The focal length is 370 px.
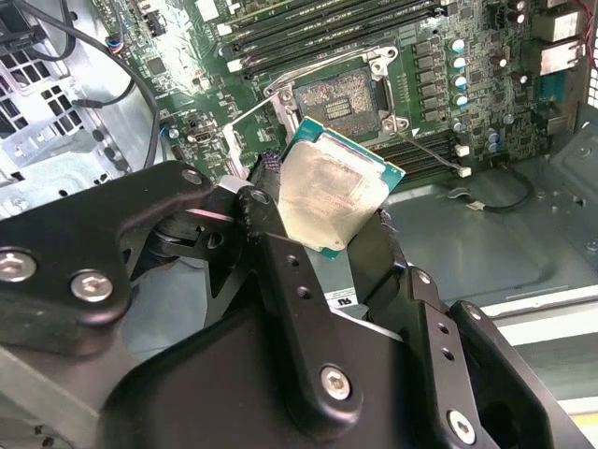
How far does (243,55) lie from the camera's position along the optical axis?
0.27m

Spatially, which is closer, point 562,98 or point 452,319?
point 452,319

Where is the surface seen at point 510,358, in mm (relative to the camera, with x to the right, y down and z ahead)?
(56, 35, 96)

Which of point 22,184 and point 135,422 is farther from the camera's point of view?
point 22,184

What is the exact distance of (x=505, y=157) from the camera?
31.2 cm

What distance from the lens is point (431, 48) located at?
26.4 centimetres

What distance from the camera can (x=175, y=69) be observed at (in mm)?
277

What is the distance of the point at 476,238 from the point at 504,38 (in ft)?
0.47

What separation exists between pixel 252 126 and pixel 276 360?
0.847 ft

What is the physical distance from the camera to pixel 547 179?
10.71 inches

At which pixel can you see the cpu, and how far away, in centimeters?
(336, 196), 14.6 centimeters

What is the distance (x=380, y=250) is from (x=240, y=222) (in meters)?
0.06

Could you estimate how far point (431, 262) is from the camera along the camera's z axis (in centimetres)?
26.4

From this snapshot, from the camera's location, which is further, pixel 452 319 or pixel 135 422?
pixel 452 319

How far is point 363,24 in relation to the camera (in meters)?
0.26

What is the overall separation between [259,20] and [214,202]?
0.20 m

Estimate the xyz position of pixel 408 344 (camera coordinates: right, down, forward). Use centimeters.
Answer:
(2.7, 3.0, 9.0)

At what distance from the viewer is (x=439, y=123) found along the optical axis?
298 mm
